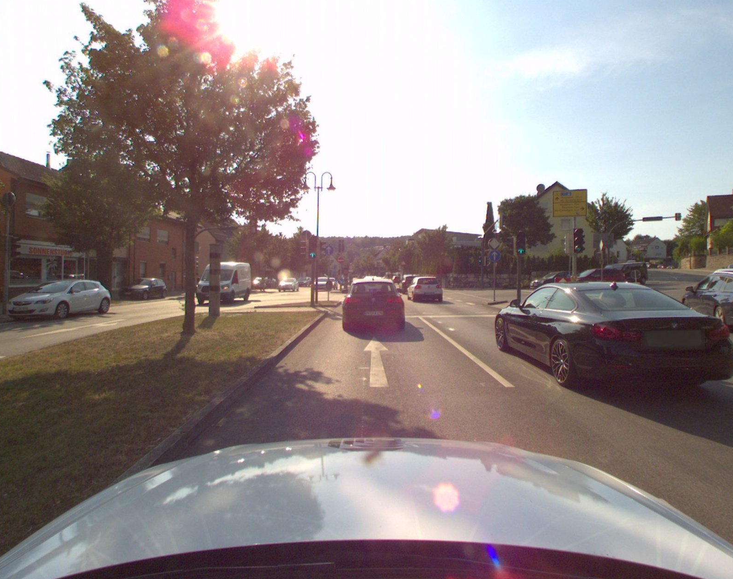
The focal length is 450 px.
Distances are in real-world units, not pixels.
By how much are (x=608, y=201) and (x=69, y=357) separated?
54432 millimetres

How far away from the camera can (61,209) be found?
2393 cm

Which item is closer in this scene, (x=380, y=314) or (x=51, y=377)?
(x=51, y=377)

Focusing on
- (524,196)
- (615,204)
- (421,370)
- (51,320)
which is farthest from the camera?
(615,204)

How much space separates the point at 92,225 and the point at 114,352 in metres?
19.2

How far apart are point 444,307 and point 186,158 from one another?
1510cm

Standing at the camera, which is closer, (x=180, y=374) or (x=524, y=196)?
(x=180, y=374)

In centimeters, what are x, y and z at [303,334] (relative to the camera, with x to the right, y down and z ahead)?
(-160, 110, 1127)

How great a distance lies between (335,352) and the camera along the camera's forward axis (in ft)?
29.6

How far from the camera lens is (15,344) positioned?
1038cm

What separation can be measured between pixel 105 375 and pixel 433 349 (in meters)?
5.82

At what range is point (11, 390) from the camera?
569 cm

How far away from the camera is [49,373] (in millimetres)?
6634

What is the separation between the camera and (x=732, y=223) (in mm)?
73492

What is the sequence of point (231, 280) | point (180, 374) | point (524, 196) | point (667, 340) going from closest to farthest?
1. point (667, 340)
2. point (180, 374)
3. point (231, 280)
4. point (524, 196)

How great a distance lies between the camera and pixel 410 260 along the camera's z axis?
75792 mm

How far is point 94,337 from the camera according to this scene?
10.7 m

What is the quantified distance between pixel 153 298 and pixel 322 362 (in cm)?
2846

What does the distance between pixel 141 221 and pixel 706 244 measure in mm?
81769

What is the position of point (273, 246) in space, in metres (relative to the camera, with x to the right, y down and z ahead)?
(-14.52, -6.60, 69.12)

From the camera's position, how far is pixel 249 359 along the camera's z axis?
760cm

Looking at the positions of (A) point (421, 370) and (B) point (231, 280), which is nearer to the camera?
(A) point (421, 370)

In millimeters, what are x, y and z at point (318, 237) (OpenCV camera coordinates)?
(-2575, -2760, 23609)
